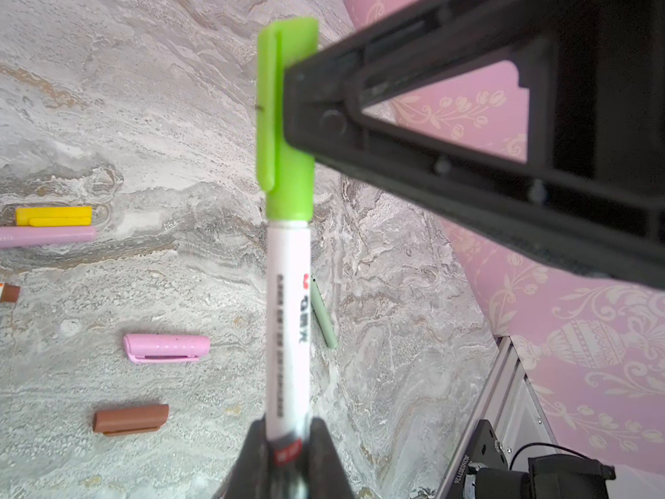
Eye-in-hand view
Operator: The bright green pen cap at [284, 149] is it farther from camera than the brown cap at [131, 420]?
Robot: no
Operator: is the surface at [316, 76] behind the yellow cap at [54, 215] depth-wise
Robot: no
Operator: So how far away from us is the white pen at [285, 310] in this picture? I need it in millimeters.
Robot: 76 millimeters
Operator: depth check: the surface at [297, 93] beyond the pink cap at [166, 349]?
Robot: no
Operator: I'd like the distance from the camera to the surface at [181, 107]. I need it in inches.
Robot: 11.9 inches
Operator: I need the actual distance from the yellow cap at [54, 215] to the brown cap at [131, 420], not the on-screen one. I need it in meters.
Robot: 0.128 meters
